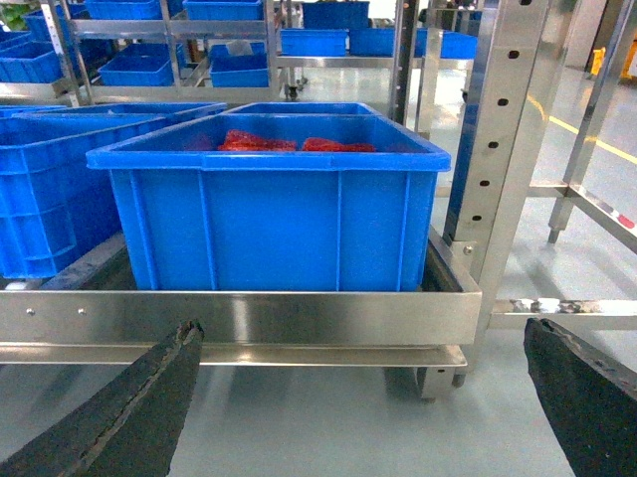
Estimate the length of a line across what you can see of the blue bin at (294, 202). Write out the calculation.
Real size ≈ 32.6 cm
Opposite edges: (116, 201), (432, 203)
Size in pixels = sqrt((432 - 116)^2 + (203 - 201)^2) = 316 px
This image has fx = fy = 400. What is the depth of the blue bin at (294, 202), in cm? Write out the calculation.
Depth = focal length * real size / size in pixels = 400 * 32.6 / 316 = 41.3 cm
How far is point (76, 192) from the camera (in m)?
0.523
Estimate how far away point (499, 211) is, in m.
0.578
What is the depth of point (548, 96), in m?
0.494
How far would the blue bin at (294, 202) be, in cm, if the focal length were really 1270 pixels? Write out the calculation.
Depth = focal length * real size / size in pixels = 1270 * 32.6 / 316 = 131.0 cm
